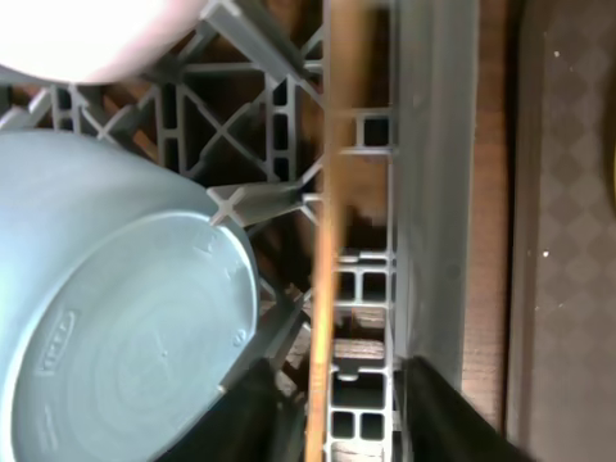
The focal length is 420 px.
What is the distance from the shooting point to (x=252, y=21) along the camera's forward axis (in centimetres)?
11.3

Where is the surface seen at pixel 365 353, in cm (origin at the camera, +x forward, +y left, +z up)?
(19.9, -2.8, -5.9)

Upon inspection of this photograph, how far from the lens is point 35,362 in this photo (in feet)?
0.28

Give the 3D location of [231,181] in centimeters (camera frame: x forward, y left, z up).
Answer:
(19.3, 3.4, 2.2)

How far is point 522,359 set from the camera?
0.19 metres

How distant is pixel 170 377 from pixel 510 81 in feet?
0.57

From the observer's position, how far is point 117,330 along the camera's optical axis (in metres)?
0.10

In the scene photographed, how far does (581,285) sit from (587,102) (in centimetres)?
8.1

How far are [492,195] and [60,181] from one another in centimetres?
16.3

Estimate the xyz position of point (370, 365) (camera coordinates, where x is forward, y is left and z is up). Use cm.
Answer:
(19.7, -3.0, -6.4)

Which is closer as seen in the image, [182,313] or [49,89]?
[182,313]

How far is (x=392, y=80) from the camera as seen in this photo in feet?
0.59

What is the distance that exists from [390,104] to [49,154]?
0.13m

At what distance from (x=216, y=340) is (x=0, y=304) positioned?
6.3 cm

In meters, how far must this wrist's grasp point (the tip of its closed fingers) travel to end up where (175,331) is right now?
0.05

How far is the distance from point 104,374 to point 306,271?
11.2cm

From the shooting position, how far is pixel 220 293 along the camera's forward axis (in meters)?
0.13

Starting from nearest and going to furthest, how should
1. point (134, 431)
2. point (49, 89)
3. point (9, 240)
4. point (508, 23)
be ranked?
point (9, 240), point (134, 431), point (508, 23), point (49, 89)

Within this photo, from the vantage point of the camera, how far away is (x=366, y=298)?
189mm

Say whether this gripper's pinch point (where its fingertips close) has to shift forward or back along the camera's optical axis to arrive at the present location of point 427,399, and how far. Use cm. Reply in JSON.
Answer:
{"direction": "back", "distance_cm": 2.7}

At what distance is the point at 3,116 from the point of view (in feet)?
0.67

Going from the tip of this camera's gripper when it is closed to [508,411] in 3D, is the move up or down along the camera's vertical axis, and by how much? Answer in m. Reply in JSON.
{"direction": "down", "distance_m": 0.053}

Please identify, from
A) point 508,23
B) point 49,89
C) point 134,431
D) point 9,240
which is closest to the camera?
point 9,240

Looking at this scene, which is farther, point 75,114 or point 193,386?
point 75,114

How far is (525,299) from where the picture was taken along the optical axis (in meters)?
0.18

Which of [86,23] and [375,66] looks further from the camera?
[375,66]

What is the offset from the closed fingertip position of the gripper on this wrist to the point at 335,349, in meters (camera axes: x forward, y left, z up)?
(0.105, -0.008, -0.023)
